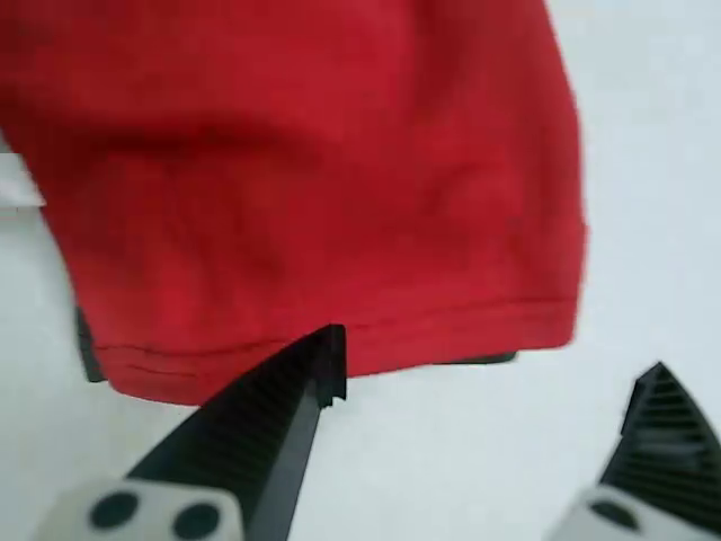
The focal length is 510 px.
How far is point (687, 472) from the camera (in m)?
0.082
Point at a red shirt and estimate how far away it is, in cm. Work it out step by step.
Pixel: (305, 169)
Opposite edges: (45, 202), (581, 202)
Span in pixels = 581 - 45 = 536 px
Real span ≈ 15.0 cm
Distance = focal length * real span / span in pixels = 510 * 15.0 / 536 = 14.3 cm
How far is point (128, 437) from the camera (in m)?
0.188
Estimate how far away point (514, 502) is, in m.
0.222
